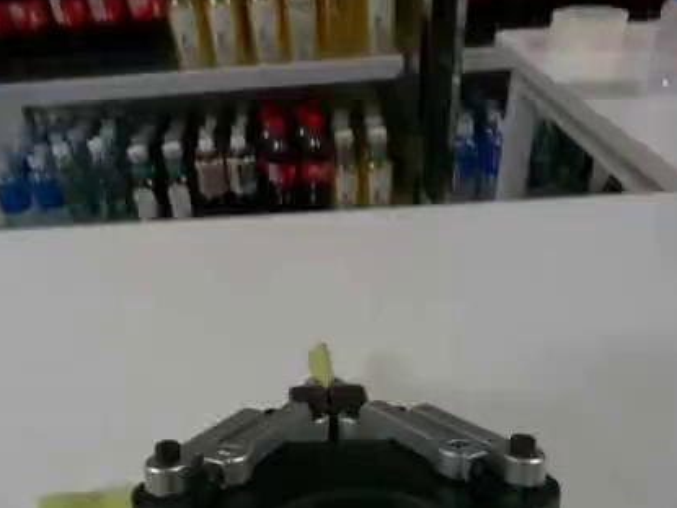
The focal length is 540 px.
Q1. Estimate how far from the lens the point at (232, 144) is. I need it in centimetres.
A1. 111.8 cm

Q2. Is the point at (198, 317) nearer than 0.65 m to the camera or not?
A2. yes

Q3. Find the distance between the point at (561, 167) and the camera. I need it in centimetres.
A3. 111.5 cm

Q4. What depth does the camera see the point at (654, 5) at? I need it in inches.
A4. 42.1 in

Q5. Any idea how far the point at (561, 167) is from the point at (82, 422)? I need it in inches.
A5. 42.2 in

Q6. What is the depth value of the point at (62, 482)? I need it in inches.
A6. 8.4 in

